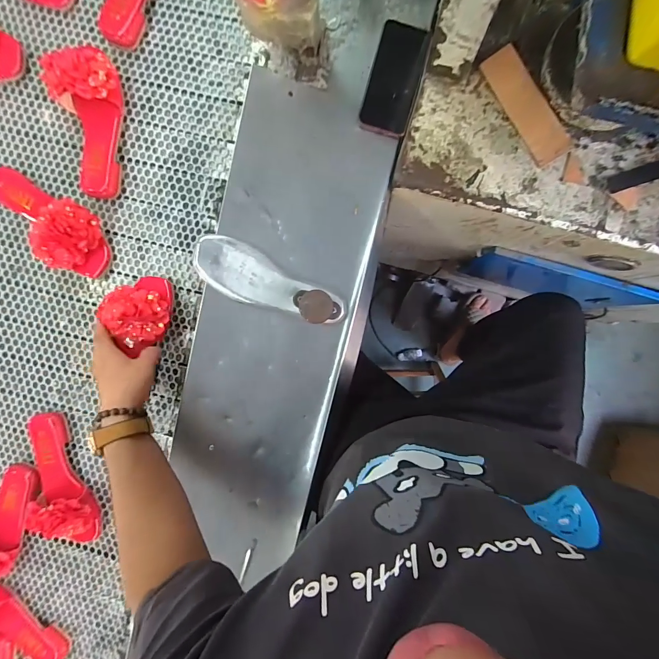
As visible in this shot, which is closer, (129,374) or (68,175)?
(129,374)

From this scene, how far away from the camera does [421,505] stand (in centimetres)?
32.5

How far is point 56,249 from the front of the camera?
568mm

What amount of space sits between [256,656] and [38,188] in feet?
2.41

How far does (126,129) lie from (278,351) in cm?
45.7

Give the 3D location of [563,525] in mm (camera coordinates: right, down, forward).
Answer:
(220, 184, 303)

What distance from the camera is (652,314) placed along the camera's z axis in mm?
970

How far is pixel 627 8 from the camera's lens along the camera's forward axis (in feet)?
0.98

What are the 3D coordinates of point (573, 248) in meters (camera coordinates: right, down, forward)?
(0.423, -0.139, 0.566)

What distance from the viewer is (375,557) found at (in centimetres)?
29.1

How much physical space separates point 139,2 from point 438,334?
1.11 meters

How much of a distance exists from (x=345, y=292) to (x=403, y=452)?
0.26 meters

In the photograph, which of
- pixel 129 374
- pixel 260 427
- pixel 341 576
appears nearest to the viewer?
pixel 341 576

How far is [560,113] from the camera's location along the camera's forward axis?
1.616 feet

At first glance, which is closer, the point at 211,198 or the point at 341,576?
the point at 341,576

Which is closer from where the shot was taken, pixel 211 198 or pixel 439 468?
pixel 439 468

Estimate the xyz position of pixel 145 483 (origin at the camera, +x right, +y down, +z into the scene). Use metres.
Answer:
(-0.248, 0.210, 0.469)

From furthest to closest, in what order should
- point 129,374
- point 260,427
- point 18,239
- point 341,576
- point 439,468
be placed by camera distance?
point 18,239
point 260,427
point 129,374
point 439,468
point 341,576

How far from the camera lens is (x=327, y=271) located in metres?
0.55

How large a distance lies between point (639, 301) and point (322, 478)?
2.962 feet

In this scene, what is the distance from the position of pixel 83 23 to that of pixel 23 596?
102.6 centimetres

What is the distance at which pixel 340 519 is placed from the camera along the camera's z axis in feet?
1.12

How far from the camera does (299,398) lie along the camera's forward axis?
566 millimetres
